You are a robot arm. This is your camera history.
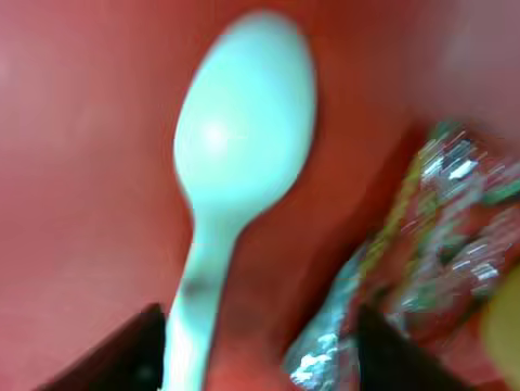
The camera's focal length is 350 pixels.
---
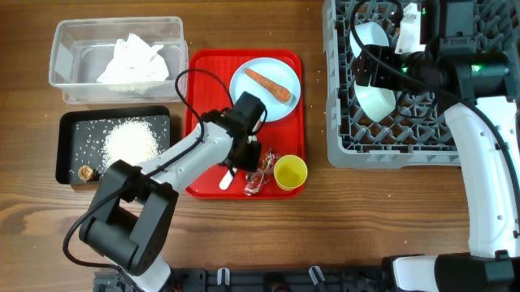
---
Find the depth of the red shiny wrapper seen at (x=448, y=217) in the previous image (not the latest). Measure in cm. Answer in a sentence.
The estimated depth of the red shiny wrapper seen at (x=448, y=217) in the previous image (not the latest) from the camera is 10.5 centimeters.
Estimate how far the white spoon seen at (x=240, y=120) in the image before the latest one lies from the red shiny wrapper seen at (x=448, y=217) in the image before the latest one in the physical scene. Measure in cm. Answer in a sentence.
The segment joining the red shiny wrapper seen at (x=448, y=217) in the image before the latest one and the white spoon seen at (x=240, y=120) in the image before the latest one has a length of 6.9 centimeters.
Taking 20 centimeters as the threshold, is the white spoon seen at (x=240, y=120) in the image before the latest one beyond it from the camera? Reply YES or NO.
NO
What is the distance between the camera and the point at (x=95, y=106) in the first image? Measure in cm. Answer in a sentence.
The point at (x=95, y=106) in the first image has a depth from the camera of 8.8 centimeters.
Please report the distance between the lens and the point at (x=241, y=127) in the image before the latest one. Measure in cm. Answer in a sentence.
The point at (x=241, y=127) in the image before the latest one lies at roughly 8.7 centimeters from the camera.
